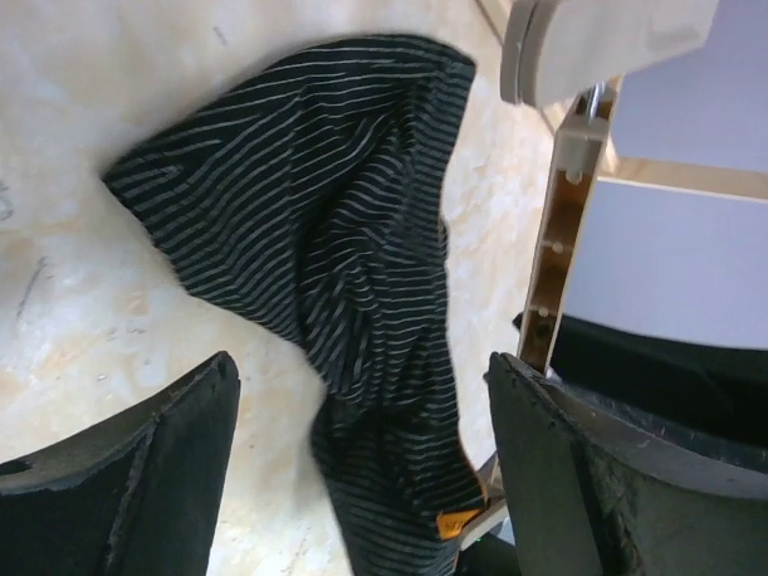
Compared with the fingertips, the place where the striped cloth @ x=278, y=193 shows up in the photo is higher.
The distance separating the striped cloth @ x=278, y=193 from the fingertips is 94 millimetres.
